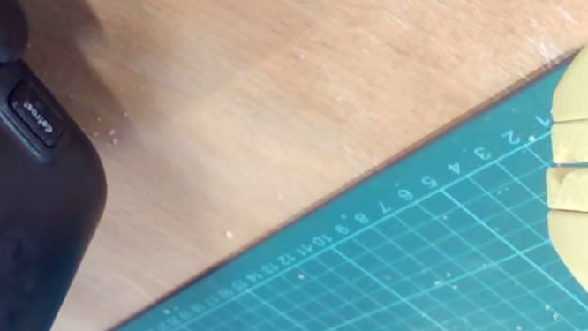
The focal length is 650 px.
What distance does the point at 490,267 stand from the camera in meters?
0.370

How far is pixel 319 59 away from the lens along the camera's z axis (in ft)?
0.980

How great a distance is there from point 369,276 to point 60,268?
184 millimetres

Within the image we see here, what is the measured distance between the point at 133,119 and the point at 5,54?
103mm

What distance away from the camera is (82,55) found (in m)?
0.314

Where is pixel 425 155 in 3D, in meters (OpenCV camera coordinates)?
(0.060, -0.004, 0.325)

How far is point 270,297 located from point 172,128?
140mm

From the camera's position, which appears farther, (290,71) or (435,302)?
(435,302)

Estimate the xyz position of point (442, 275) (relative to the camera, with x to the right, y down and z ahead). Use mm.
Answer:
(80, 60, 381)

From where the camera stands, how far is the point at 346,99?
1.021ft

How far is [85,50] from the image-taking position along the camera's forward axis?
312 mm

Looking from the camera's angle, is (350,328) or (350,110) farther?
(350,328)

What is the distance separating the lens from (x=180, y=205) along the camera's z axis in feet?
1.243

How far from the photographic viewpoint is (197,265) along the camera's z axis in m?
0.415

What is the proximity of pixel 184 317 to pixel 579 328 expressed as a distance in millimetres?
236

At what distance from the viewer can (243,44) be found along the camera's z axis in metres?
0.298

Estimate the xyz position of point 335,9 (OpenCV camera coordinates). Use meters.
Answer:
(0.017, -0.064, 0.281)

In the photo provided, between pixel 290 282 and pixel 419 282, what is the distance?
7.4cm

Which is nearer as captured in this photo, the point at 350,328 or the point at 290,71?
the point at 290,71

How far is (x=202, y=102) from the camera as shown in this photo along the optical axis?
32.4 centimetres

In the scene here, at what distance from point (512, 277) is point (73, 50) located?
254 millimetres
